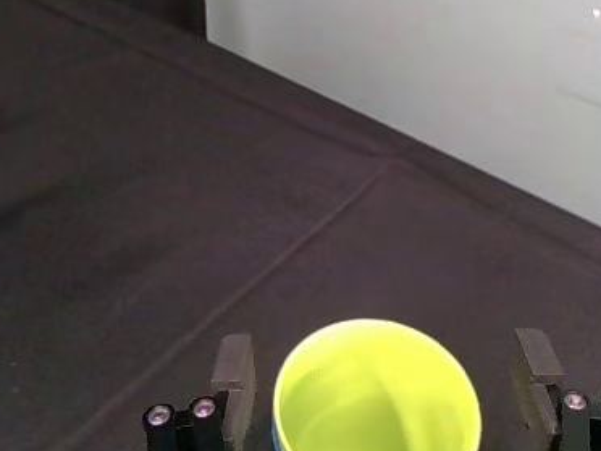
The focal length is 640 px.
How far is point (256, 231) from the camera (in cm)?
38.4
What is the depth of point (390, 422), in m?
0.230
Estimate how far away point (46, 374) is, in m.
0.293
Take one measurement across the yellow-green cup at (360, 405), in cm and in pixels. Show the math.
Physical size: about 6.2 cm
Edge pixels: (274, 414), (475, 394)
Size in pixels = sqrt((475 - 274)^2 + (414 - 394)^2) = 202 px
